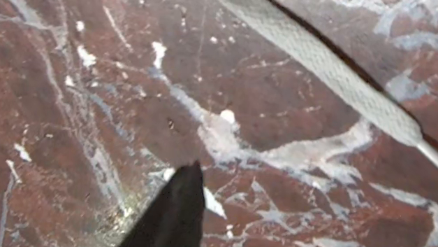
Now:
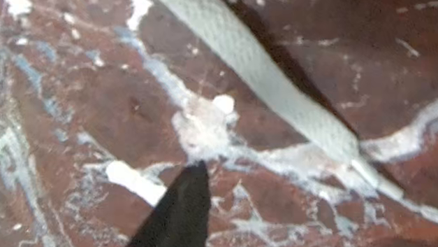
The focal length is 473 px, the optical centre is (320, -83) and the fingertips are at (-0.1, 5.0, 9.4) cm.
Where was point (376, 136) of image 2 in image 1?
[337, 132]
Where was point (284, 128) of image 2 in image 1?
[273, 132]
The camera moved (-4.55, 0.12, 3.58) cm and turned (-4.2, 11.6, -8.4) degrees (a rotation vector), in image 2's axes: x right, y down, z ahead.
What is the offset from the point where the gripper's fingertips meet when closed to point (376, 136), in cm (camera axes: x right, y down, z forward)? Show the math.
Match in image 1: (337, 132)
Lens distortion: small
Without the rotation = (337, 132) rotated by (4.2, -11.6, 8.4) degrees = (213, 88)
Disparity in x = 213 - 376 = -163 px
Pixels from centre = 213 - 320 = -107 px
Depth = (focal length * move right - pixels from centre * move ahead) / disparity = (473 * (-4.55) - (-107) * 3.58) / (-163) = (-2152.15 - (-383.06)) / (-163) = -1769.09 / (-163) = 10.9 cm
Right of the camera: about 1.3 cm
Down from the camera: about 4.7 cm
From the fingertips = (right, down, depth) - fingertips = (1.3, 4.7, 10.9) - (-0.1, 5.0, 9.4) = (1.4, -0.3, 1.5) cm
Would the fingertips close on that exact spot? maybe
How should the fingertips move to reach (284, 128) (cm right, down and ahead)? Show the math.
Match in image 1: (273, 132)
Lens distortion: small
Without the rotation = (273, 132) rotated by (4.2, -11.6, 8.4) degrees = (147, 84)
Disparity in x = 147 - 284 = -137 px
Pixels from centre = 147 - 320 = -173 px
Depth = (focal length * move right - pixels from centre * move ahead) / disparity = (473 * (-4.55) - (-173) * 3.58) / (-137) = (-2152.15 - (-619.34)) / (-137) = -1532.81 / (-137) = 11.2 cm
Right of the camera: about -0.8 cm
Down from the camera: about 4.7 cm
From the fingertips = (right, down, depth) - fingertips = (-0.8, 4.7, 11.2) - (-0.1, 5.0, 9.4) = (-0.7, -0.3, 1.8) cm
Would the fingertips close on that exact spot? no
